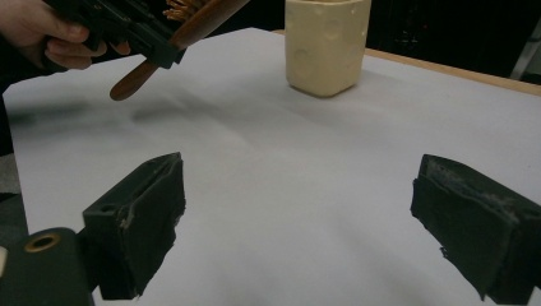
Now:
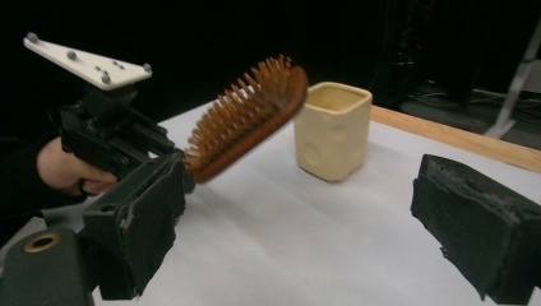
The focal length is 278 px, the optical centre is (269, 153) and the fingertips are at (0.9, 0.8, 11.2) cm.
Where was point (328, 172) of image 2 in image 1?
[318, 84]
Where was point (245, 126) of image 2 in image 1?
out of view
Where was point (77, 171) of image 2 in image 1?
[39, 21]
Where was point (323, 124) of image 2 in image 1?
[316, 20]
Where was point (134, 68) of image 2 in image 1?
out of view
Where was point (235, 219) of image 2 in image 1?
[214, 120]
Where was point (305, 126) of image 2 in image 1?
[296, 29]
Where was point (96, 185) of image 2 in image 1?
[61, 50]
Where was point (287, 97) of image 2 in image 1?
out of view
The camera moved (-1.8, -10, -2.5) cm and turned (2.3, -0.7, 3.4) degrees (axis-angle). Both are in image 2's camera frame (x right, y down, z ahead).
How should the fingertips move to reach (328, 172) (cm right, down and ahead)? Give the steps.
Same point in image 1: (318, 84)
Lens distortion: small
Without the rotation = (318, 84) rotated by (-2.3, 0.7, -3.4) degrees = (317, 93)
Disparity in y = 93 - 172 = -79 px
Pixels from centre = 93 - 153 = -60 px
Depth = (focal length * move down - pixels from centre * move ahead) / disparity = (278 * (-10) - (-60) * (-2.5)) / (-79) = (-2780 - 150) / (-79) = -2930 / (-79) = 37.1 cm
Right of the camera = (x - centre x) * depth / focal length = (328 - 269) * 37.1 / 278 = 7.9 cm
Down from the camera = (y - centre y) * depth / focal length = (172 - 153) * 37.1 / 278 = 2.5 cm
From the fingertips = (right, down, depth) - fingertips = (7.9, 2.5, 37.1) - (0.9, 0.8, 11.2) = (7.0, 1.7, 25.9) cm
Between the fingers? no
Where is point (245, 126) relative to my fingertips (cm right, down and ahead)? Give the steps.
Same point in image 1: out of view, so can't triangulate
Estimated depth ~ 20.3 cm
Right of the camera = (x - centre x) * depth / focal length = (245 - 269) * 20.3 / 278 = -1.8 cm
Down from the camera = (y - centre y) * depth / focal length = (126 - 153) * 20.3 / 278 = -2.0 cm
From the fingertips = (right, down, depth) - fingertips = (-1.8, -2.0, 20.3) - (0.9, 0.8, 11.2) = (-2.7, -2.8, 9.1) cm
Between the fingers? no
